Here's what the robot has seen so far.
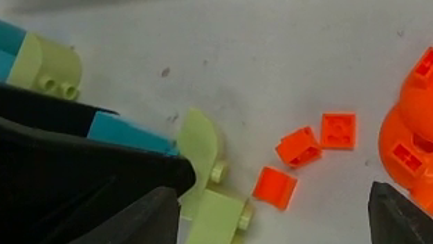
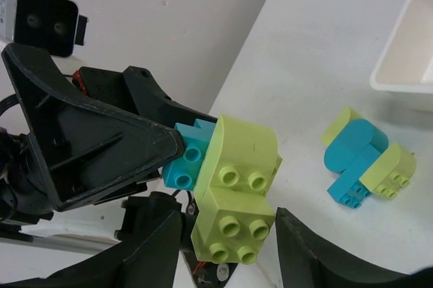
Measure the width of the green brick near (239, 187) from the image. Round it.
0.04 m
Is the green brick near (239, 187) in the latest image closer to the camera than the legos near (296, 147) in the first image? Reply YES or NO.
YES
